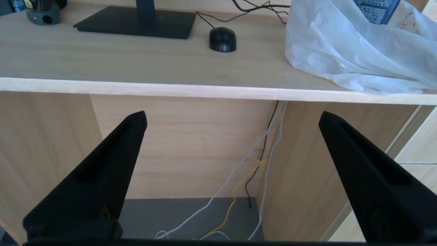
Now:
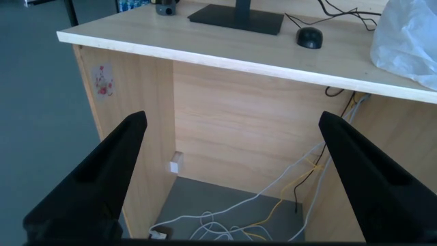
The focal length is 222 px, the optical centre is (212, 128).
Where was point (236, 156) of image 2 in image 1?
[181, 166]
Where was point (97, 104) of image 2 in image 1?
out of view
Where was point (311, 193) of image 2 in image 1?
[261, 185]
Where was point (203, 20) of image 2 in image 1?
[98, 28]
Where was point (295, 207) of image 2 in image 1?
[249, 202]
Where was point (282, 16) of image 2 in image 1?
[194, 15]
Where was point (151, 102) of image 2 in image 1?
[61, 130]
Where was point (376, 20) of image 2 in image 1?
[288, 12]
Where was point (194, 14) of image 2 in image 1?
[85, 20]
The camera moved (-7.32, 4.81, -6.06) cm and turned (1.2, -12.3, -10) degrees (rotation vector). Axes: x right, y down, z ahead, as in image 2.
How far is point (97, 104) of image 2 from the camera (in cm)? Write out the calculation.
Match in image 1: out of view, so can't triangulate
Depth by eye ≈ 53.2 cm
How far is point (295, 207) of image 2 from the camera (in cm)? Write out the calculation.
Match in image 1: (249, 202)
Lens distortion: small
Corrected for the turn = (249, 202) rotated by (-1.2, 12.3, 10) degrees = (286, 221)
Shift in y = 221 - 207 = 14 px
Pixels from centre = 221 - 128 = 93 px
Depth = (focal length × move down - pixels from centre × move ahead) / shift = (222 × 4.81 - 93 × (-6.06)) / 14 = (1067.82 - (-563.58)) / 14 = 1631.4 / 14 = 116.5 cm
